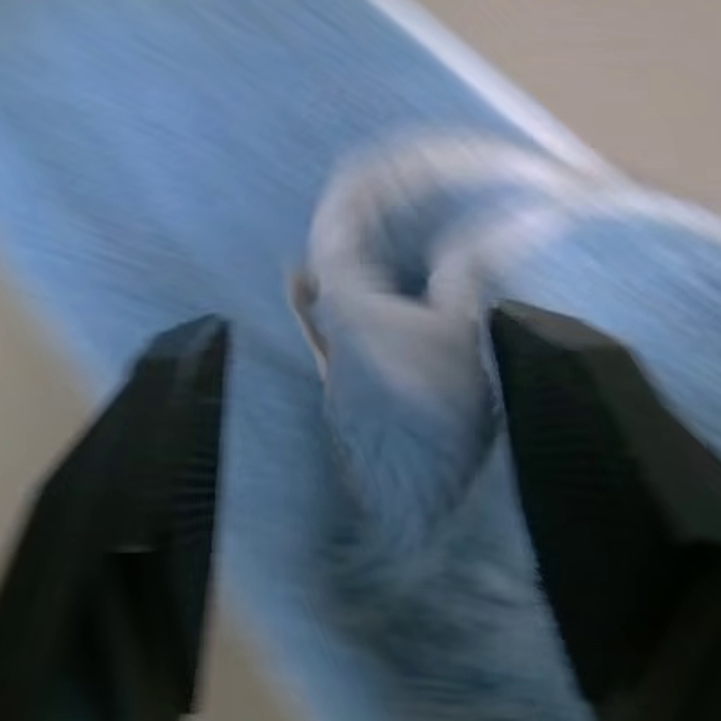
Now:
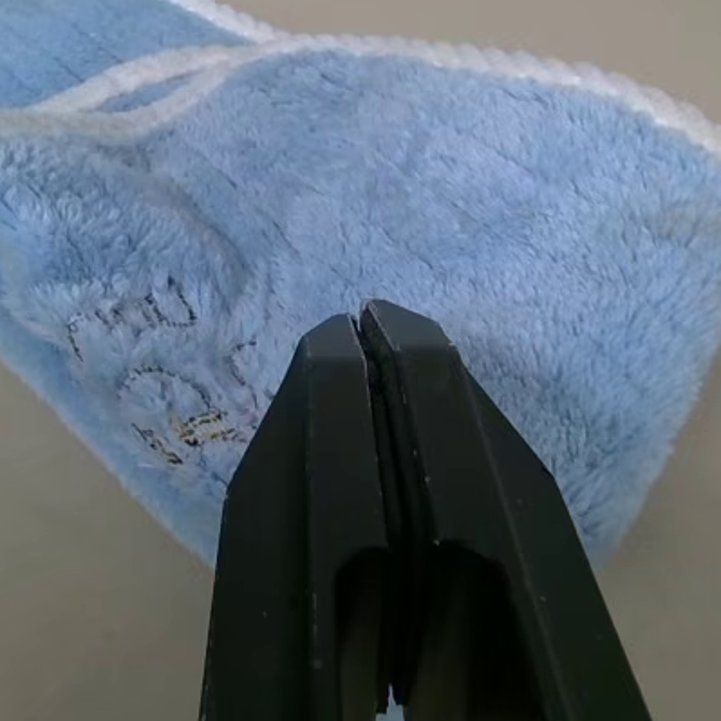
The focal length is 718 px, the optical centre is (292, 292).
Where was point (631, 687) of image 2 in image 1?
on the gripper
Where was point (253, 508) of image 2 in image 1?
on the gripper
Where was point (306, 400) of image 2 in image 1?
on the gripper
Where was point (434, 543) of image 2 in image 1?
on the gripper
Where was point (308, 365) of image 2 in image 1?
on the gripper
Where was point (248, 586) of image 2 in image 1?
on the gripper
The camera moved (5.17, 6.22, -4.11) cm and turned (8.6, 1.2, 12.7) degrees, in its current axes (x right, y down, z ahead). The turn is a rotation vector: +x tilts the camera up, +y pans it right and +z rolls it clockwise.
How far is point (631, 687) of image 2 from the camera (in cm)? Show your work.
Same point in image 1: it moves with the camera, so can't triangulate
Depth ≈ 5.3 cm
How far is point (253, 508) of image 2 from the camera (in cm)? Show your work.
Same point in image 1: it moves with the camera, so can't triangulate
Depth ≈ 6.3 cm
